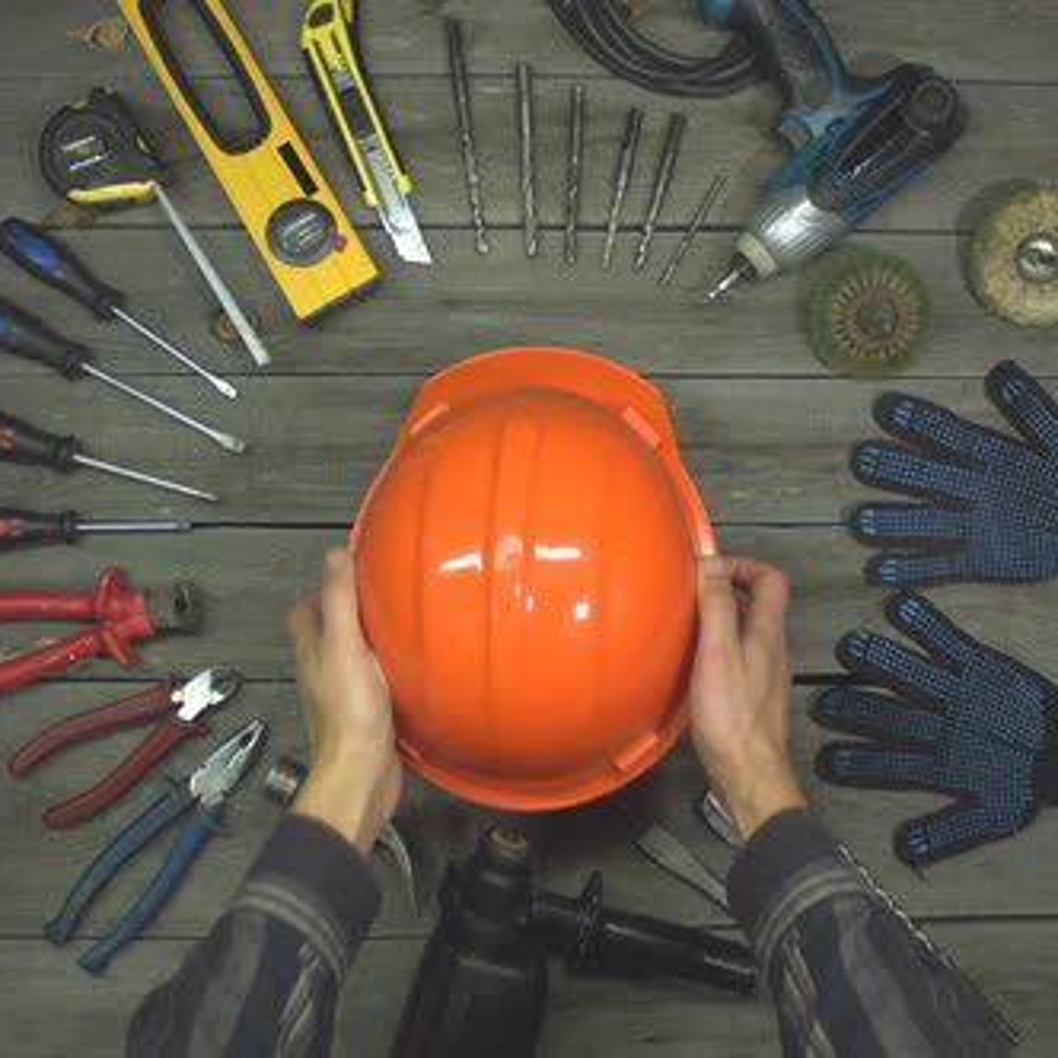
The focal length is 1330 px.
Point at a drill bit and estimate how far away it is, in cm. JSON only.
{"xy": [466, 135], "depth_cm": 99.2}
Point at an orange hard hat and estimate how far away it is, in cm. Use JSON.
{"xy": [533, 578], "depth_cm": 73.5}
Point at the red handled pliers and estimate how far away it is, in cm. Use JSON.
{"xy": [46, 607], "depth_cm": 91.0}
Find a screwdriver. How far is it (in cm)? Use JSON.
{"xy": [46, 345], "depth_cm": 94.7}
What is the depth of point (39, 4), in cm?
102.4
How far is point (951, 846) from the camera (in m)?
0.939
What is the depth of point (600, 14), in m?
1.003
